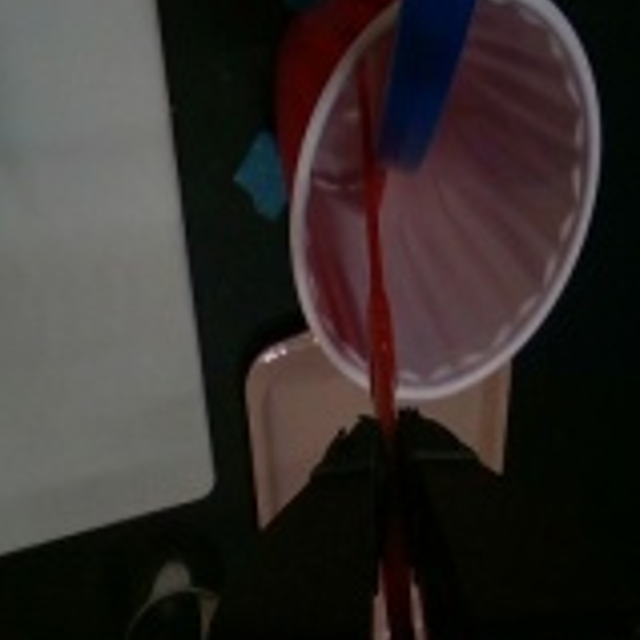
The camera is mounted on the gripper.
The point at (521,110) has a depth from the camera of twenty-three centimetres.
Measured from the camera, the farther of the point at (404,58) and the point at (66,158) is the point at (66,158).
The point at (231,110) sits twenty-seven centimetres from the camera.
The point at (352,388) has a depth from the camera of thirty-five centimetres.
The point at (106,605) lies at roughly thirty-six centimetres from the camera.
